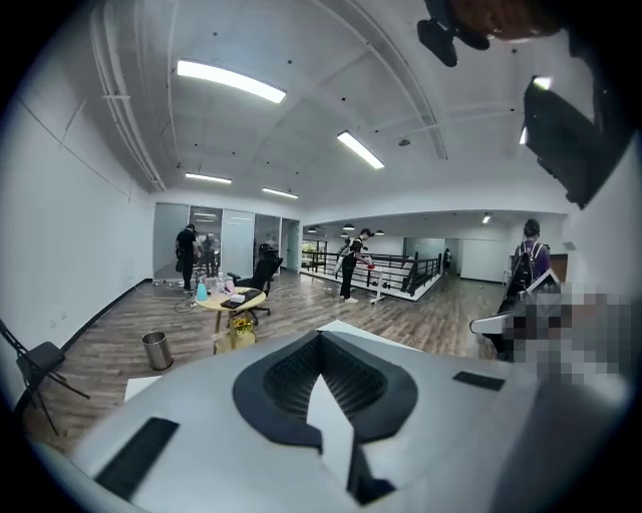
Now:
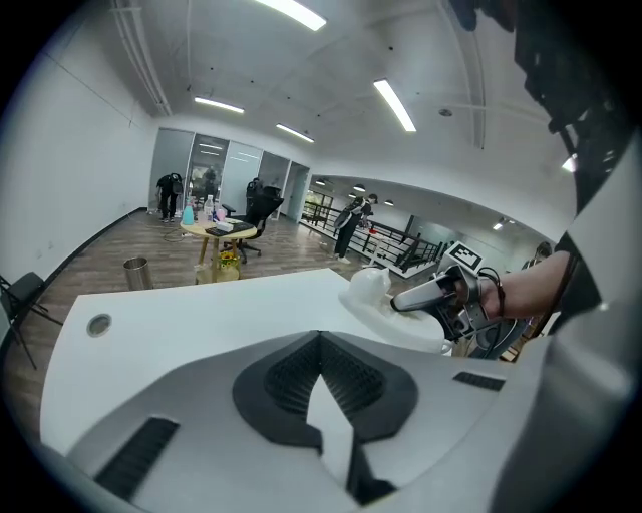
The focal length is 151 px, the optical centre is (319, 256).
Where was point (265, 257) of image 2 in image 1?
[275, 314]
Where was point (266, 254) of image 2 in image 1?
[275, 312]
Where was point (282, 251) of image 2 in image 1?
[290, 306]
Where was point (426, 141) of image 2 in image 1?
[395, 172]
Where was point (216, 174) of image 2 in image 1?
[214, 240]
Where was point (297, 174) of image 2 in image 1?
[289, 228]
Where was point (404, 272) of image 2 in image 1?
[413, 295]
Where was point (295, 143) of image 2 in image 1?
[282, 202]
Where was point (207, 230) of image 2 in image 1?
[222, 304]
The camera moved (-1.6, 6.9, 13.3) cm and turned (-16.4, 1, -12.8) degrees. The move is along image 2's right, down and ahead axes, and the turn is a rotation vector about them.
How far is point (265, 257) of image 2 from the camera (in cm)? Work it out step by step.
Match in image 1: (275, 314)
Lens distortion: small
Corrected for the turn = (275, 314) rotated by (16.4, -1, 12.8) degrees = (268, 258)
Shift in x = 268 - 265 = 3 px, too small to triangulate
Estimated depth ≈ 240.5 cm
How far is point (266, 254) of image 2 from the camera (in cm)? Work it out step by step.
Match in image 1: (275, 312)
Lens distortion: small
Corrected for the turn = (275, 312) rotated by (16.4, -1, 12.8) degrees = (268, 256)
Shift in x = 268 - 266 = 2 px, too small to triangulate
Estimated depth ≈ 248.3 cm
